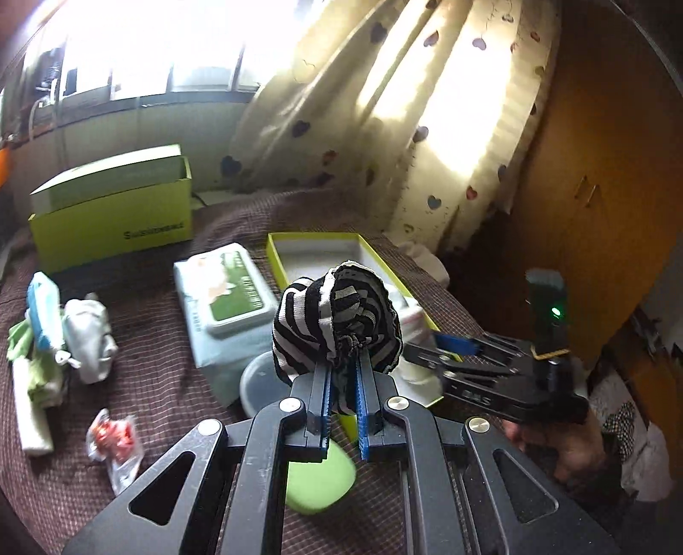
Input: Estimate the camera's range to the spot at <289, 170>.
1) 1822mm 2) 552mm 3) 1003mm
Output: 2)
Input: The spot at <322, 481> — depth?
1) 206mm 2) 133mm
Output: 2)
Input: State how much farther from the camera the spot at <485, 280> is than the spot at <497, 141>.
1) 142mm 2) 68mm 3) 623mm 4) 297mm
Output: 4)
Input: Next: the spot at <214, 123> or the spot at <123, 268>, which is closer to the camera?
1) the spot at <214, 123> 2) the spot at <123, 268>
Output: 2)
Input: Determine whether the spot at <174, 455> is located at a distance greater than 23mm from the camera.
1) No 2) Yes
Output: 2)
